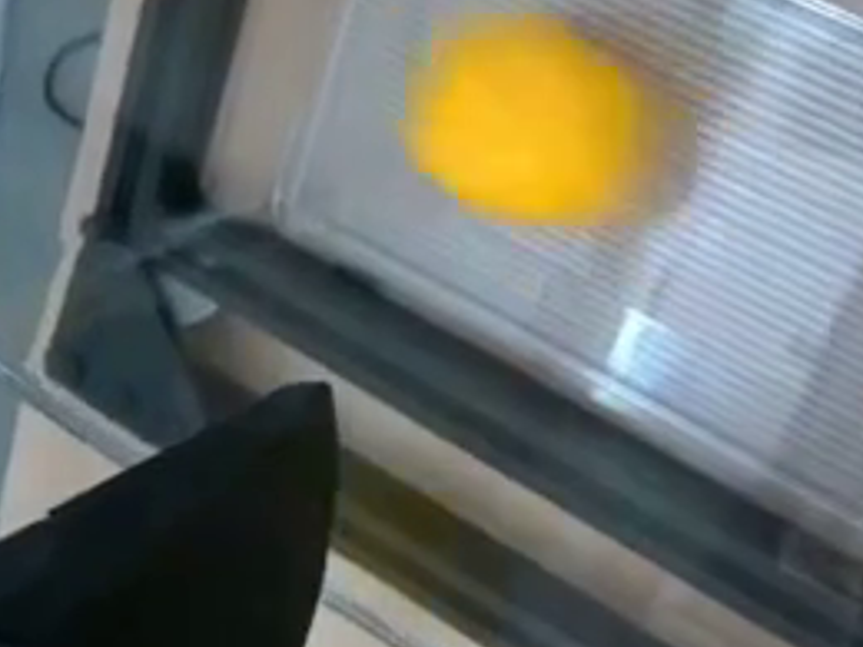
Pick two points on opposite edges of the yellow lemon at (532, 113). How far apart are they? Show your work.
True size ≈ 5.0 cm
Endpoints: (525, 223), (539, 15)
Size in the image = √((539 - 525)² + (223 - 15)²) = 208 px
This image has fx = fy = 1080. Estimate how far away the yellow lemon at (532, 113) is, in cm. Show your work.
Depth = focal length · true size / size in the image = 1080 · 5.0 / 208 = 26.0 cm
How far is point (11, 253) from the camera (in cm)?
27.2
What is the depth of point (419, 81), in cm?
29.4
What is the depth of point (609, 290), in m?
0.288
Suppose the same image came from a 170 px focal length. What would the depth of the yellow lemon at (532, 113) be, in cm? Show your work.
Depth = focal length · true size / size in the image = 170 · 5.0 / 208 = 4.1 cm
